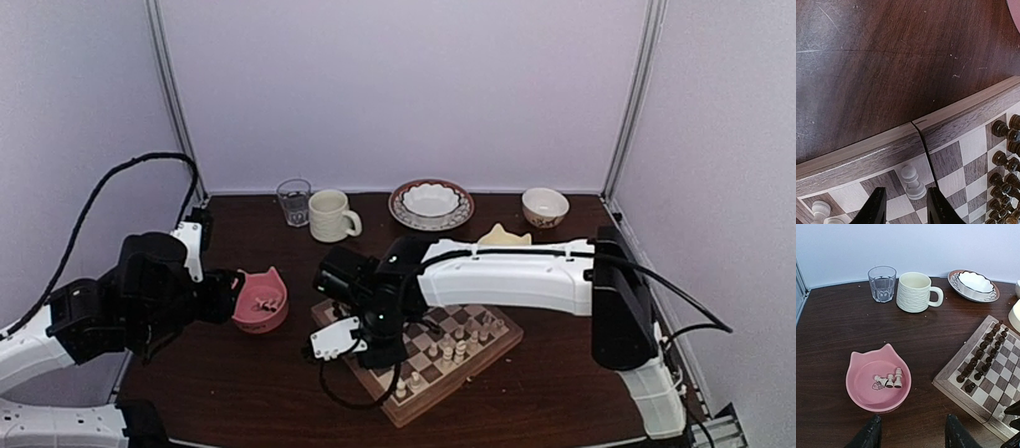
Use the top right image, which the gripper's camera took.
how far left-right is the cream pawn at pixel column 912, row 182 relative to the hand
0.005 metres to the right.

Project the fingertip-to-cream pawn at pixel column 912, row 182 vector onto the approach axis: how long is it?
0.021 metres.

